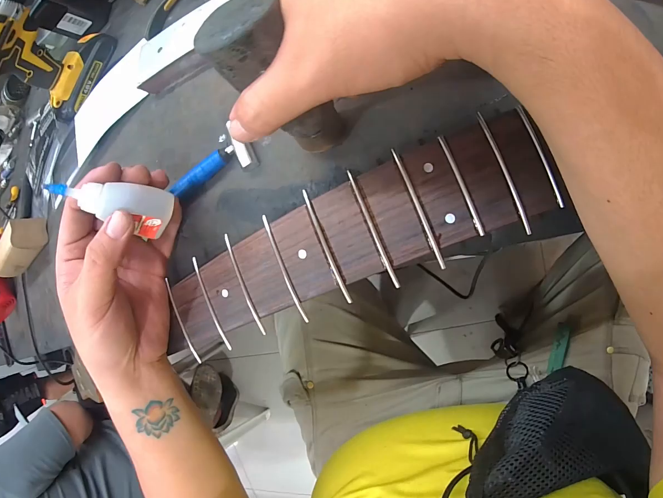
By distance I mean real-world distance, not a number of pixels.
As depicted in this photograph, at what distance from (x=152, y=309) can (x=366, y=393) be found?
29.1cm

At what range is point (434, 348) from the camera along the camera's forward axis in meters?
0.91

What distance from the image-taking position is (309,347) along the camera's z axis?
1.448 ft

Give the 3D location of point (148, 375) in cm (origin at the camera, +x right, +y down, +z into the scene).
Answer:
(-14.1, 8.8, 21.8)

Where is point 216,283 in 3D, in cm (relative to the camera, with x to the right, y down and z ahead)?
(-7.9, 2.2, 22.3)

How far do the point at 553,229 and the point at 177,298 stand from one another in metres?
0.26

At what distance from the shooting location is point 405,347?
447 millimetres

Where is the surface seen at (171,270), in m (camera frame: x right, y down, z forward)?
(-0.134, 0.014, 0.263)

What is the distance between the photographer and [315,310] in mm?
456

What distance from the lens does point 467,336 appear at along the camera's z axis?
88.8cm

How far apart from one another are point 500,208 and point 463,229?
0.02 metres

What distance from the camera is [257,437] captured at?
1.07m

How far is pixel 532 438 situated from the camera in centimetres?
16.8

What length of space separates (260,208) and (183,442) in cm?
20.0

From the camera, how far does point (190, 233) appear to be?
254 millimetres

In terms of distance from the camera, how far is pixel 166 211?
0.637ft

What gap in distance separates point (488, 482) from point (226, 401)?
3.680 ft
